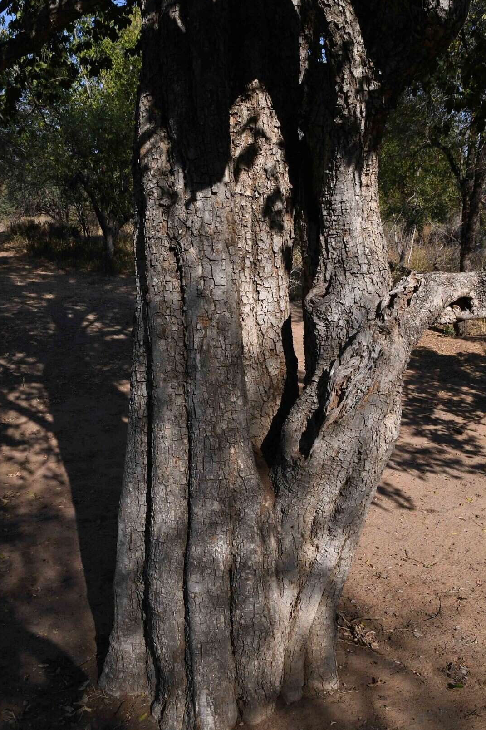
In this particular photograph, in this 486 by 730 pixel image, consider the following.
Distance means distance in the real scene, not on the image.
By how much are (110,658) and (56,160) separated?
568 inches

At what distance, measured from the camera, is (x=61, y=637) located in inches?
144

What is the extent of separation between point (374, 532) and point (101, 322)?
25.5ft

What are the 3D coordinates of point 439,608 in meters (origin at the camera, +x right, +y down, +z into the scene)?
(1.19, 1.47, 3.78)

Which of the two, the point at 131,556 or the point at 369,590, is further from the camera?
the point at 369,590

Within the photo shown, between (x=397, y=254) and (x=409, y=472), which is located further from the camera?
(x=397, y=254)

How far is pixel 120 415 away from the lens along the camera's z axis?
712cm

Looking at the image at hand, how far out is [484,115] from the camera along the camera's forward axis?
12.4 feet

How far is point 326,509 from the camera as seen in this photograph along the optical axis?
9.40 feet

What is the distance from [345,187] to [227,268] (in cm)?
65

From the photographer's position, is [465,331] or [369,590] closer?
[369,590]

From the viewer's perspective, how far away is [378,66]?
99.0 inches

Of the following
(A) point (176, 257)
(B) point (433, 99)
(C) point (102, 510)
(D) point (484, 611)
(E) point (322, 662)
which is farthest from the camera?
(B) point (433, 99)

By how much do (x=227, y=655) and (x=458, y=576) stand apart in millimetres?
1958

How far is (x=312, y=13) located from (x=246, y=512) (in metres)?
2.47

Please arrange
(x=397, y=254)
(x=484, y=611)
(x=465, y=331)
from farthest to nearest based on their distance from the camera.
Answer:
1. (x=397, y=254)
2. (x=465, y=331)
3. (x=484, y=611)

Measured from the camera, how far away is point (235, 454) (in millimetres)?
2728

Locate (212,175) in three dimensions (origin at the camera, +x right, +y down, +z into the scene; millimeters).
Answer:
(-131, -803, 2553)

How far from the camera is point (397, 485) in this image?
18.0 feet

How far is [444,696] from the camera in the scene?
3084 millimetres

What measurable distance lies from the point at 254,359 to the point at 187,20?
4.97ft

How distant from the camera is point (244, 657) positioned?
2872mm

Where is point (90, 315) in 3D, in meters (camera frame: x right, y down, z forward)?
(-2.96, -0.96, 11.72)
